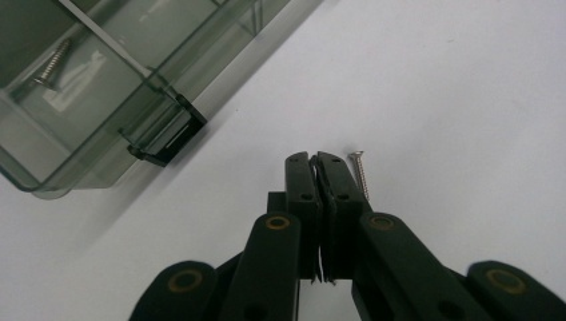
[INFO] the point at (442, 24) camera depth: 14.4 cm
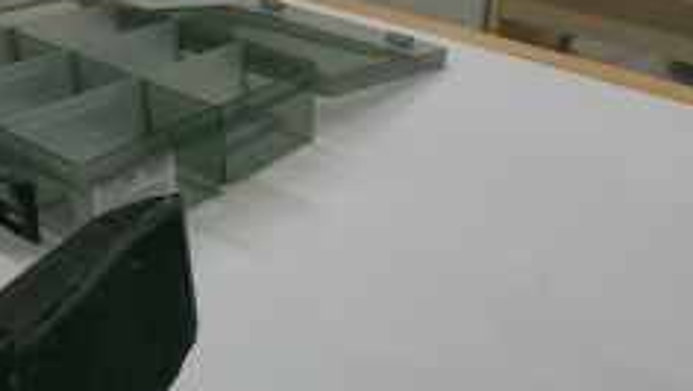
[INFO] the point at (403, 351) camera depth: 21.5 cm
